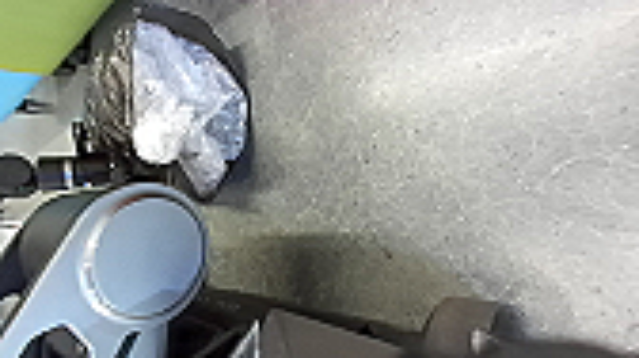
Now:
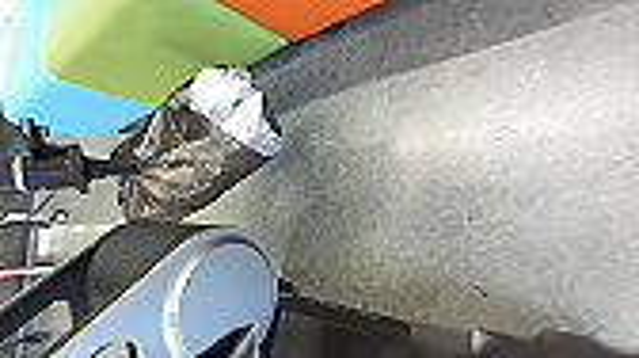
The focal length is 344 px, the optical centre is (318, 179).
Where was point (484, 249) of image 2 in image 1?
[385, 198]
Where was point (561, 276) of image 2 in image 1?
[471, 222]
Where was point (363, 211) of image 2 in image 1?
[257, 168]
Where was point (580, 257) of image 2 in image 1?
[492, 194]
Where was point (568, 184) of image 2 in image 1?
[474, 98]
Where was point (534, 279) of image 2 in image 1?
[441, 230]
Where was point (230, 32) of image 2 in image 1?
out of view
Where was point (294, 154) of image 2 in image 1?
hidden
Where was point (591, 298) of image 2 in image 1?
[507, 247]
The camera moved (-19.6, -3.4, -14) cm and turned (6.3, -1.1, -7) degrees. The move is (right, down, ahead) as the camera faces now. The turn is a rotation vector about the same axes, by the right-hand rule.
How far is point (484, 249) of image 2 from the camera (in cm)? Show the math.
In image 1: (385, 198)
Lens distortion: small
With the camera's turn undone = (385, 198) rotated by (-6.3, 1.1, 7) degrees = (388, 245)
Parallax in x = 388 - 484 = -96 px
Pixels from centre = 388 - 318 = 70 px
Depth = (focal length · move right - pixels from centre · move ahead) / parallax = (344 · (-19.6) - 70 · (-14)) / (-96) = (-6742.4 - (-980)) / (-96) = -5762.4 / (-96) = 60.0 cm
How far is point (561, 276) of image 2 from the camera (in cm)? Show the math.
In image 1: (471, 222)
Lens distortion: small
With the camera's turn undone = (471, 222) rotated by (-6.3, 1.1, 7) degrees = (474, 281)
Parallax in x = 474 - 561 = -87 px
Pixels from centre = 474 - 318 = 156 px
Depth = (focal length · move right - pixels from centre · move ahead) / parallax = (344 · (-19.6) - 156 · (-14)) / (-87) = (-6742.4 - (-2184)) / (-87) = -4558.4 / (-87) = 52.4 cm
